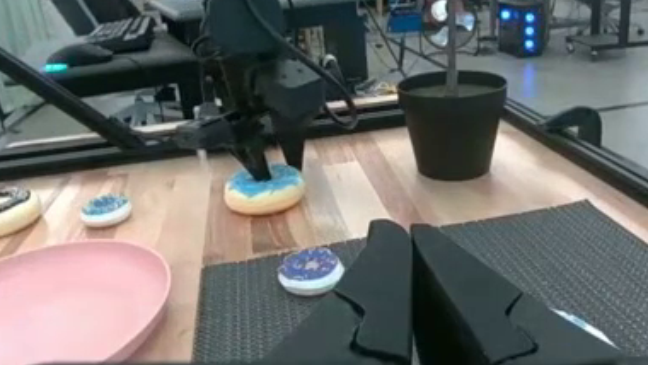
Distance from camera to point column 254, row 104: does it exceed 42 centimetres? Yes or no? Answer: Yes
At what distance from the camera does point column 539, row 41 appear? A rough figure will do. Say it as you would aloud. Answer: Four hundred fifteen centimetres
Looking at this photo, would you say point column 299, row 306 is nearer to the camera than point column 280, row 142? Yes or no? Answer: Yes
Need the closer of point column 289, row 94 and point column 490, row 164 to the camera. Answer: Point column 289, row 94
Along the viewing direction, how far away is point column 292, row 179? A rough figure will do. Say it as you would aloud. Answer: Fifty-seven centimetres
